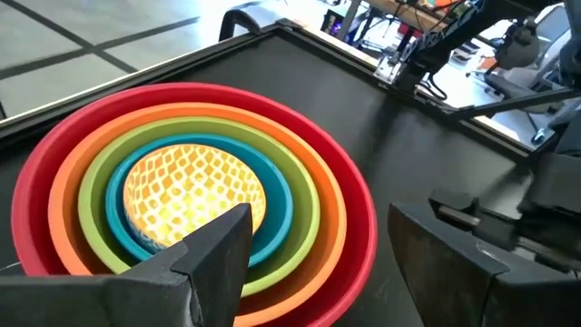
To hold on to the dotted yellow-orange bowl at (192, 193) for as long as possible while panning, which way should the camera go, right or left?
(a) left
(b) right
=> a
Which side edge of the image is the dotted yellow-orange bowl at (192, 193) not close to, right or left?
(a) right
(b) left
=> a
